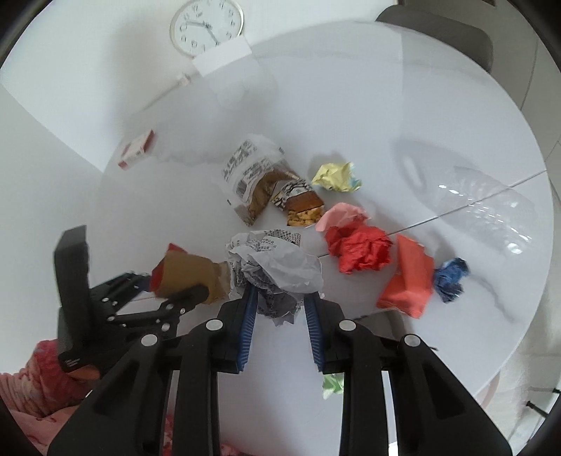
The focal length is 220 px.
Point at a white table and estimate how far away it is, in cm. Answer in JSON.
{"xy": [351, 105], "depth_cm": 29.8}
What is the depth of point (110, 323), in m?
0.131
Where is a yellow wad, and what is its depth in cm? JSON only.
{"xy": [335, 177], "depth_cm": 23.9}
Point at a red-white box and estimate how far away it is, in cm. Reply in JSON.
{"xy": [137, 149], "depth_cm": 47.0}
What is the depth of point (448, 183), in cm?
20.3
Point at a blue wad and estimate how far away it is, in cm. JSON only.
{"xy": [451, 279], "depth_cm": 14.7}
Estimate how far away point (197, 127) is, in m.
0.416
